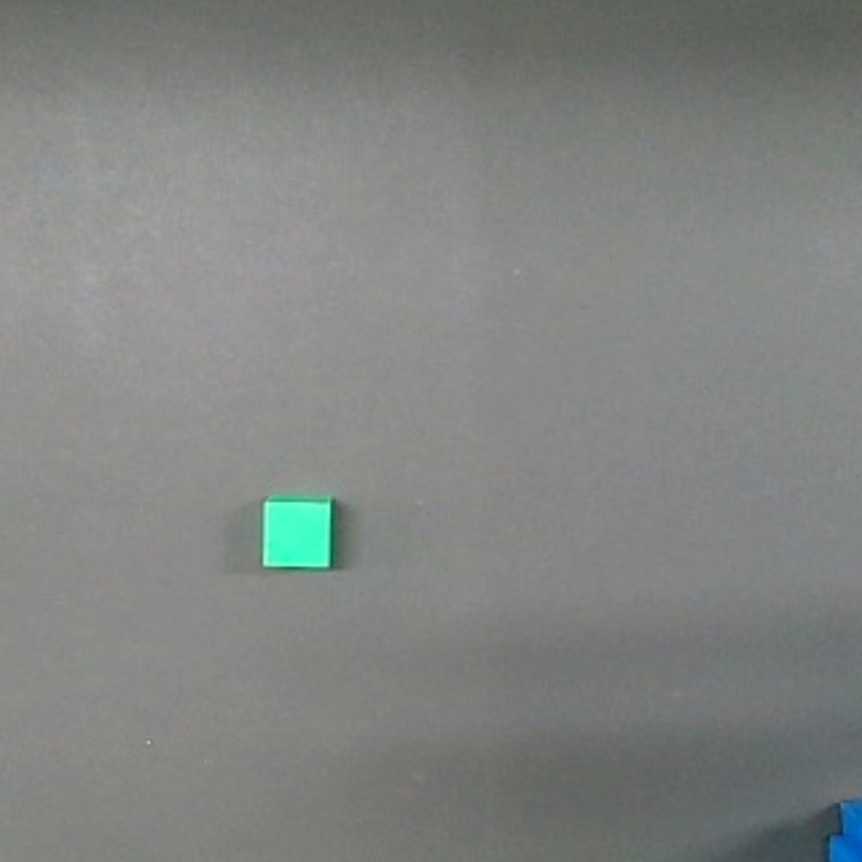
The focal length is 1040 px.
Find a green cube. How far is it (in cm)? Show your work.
Pixel: (296, 524)
Edges: (264, 533), (331, 533)
Apparent span = 331 - 264 = 67 px
Physical span ≈ 3.6 cm
Distance from the camera = focal length · physical span / apparent span = 1040 · 3.6 / 67 = 55.9 cm
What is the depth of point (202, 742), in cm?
61.3
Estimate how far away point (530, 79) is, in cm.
54.4
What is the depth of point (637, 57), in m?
0.540
